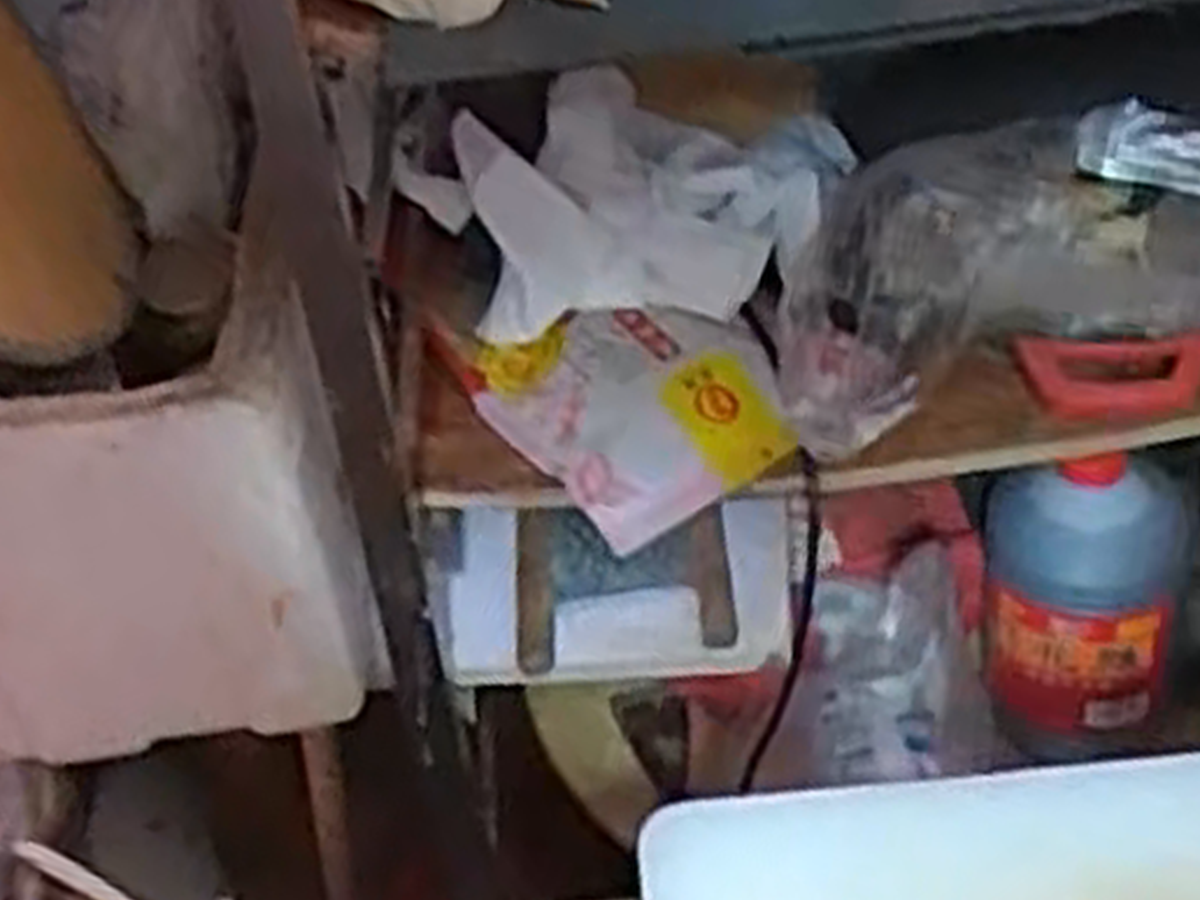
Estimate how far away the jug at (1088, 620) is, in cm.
121.8
